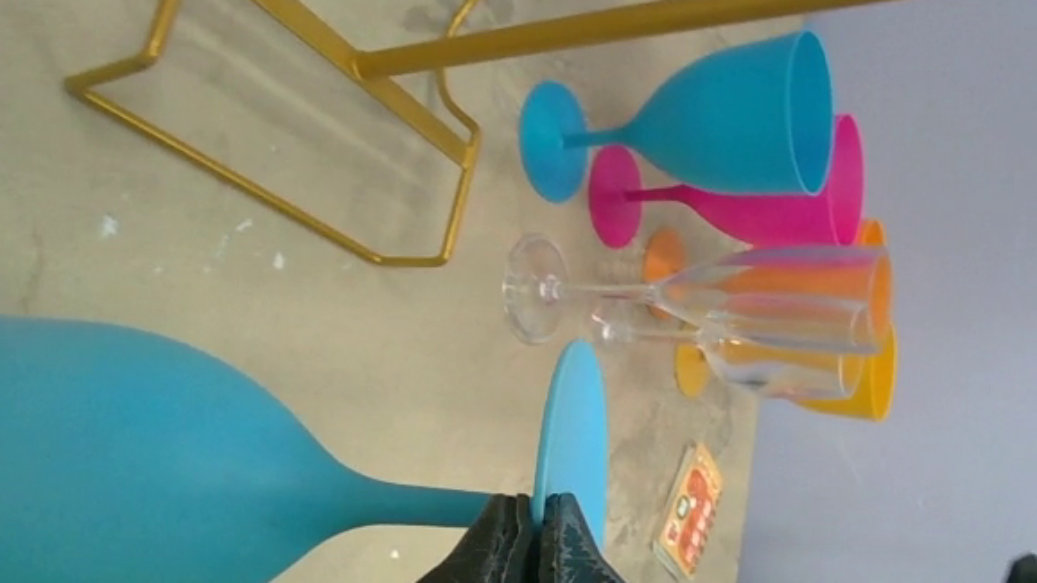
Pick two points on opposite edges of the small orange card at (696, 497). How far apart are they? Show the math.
Real span ≈ 12.0 cm
Endpoints: (669, 572), (712, 453)
Span in pixels = √((712 − 669)² + (572 − 453)²) = 127 px
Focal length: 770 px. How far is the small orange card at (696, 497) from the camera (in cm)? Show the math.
Distance from the camera = focal length × real span / span in pixels = 770 × 12.0 / 127 = 72.8 cm
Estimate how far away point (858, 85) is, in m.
0.877
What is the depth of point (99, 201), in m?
0.270
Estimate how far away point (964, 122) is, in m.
0.812
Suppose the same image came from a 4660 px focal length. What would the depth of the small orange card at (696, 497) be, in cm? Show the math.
Distance from the camera = focal length × real span / span in pixels = 4660 × 12.0 / 127 = 440.3 cm
